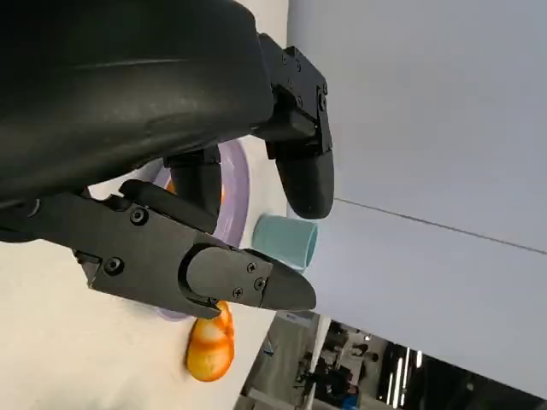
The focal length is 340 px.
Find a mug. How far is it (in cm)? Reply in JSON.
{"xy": [286, 242], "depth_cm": 55.3}
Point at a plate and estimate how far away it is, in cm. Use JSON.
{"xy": [237, 192], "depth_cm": 43.3}
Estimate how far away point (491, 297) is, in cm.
63.0
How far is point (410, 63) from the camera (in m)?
0.48
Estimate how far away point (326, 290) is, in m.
0.84
